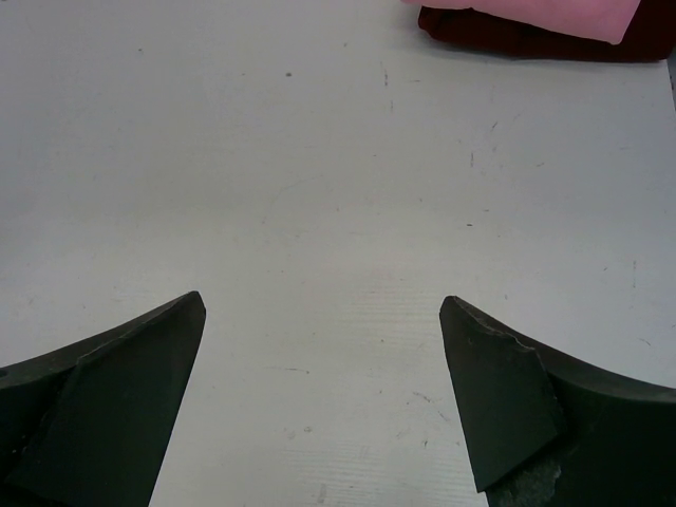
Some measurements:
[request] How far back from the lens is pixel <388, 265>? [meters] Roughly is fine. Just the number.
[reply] 0.39
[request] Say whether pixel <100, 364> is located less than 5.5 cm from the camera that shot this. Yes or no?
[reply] no
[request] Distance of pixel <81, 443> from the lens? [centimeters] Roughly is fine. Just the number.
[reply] 8
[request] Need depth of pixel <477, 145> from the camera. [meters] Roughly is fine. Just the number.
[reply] 0.41
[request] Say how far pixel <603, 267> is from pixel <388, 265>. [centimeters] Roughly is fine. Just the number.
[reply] 19
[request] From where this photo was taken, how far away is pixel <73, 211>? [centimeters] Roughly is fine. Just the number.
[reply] 46
